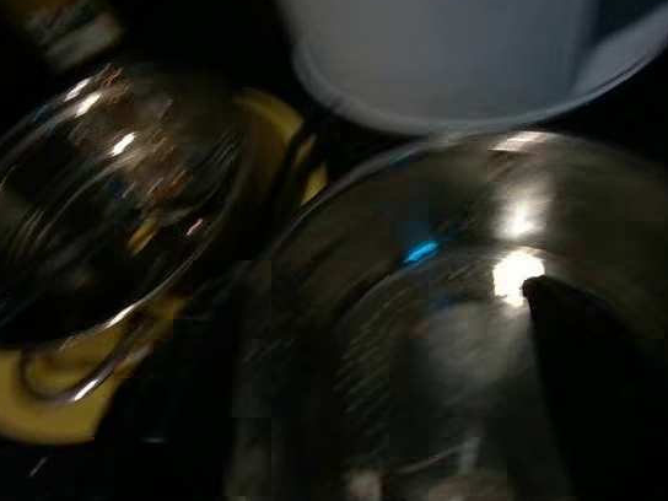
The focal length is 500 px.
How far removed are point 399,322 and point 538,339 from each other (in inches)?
3.89

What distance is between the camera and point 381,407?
0.177m

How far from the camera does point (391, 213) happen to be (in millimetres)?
187

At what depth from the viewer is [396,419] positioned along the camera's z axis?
17.3 centimetres

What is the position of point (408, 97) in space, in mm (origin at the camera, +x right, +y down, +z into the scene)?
(37, -76, 243)

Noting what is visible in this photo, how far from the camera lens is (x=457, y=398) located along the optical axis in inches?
6.76

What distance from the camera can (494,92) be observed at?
0.730 feet

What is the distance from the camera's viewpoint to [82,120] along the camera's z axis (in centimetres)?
29.8

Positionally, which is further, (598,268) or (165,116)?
(165,116)

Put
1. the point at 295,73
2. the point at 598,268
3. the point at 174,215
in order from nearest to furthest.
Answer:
the point at 598,268 < the point at 174,215 < the point at 295,73

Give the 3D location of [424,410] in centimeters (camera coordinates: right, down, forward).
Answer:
(3.1, 5.6, 17.3)

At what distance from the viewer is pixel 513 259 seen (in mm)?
187

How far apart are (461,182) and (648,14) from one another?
0.168 meters

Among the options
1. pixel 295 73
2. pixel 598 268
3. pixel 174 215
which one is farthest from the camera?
pixel 295 73

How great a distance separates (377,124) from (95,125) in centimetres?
16.7

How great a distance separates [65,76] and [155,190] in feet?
0.640

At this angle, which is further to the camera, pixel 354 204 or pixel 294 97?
pixel 294 97

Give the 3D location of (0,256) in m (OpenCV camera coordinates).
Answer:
(-0.175, 0.003, 0.267)

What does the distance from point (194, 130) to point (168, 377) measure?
0.219 m

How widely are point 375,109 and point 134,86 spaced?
14.4cm

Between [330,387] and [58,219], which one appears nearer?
[330,387]

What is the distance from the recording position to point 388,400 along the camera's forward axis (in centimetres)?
17.8

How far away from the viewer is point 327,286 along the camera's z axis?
0.623ft
